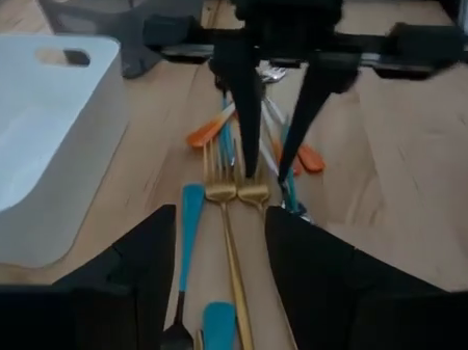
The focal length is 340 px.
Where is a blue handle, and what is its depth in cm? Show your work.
Position in the image: (219, 310)
Edge pixels: (203, 326), (234, 326)
Size in the image = 234 - 203 = 31 px
True size ≈ 1.9 cm
Distance from the camera = focal length · true size / size in the image = 340 · 1.9 / 31 = 20.8 cm
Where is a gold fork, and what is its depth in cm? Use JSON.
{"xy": [217, 169], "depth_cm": 29.9}
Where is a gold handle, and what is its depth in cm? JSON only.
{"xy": [233, 261], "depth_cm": 24.0}
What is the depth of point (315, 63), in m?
0.19
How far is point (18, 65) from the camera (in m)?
0.34
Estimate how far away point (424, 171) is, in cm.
29.1
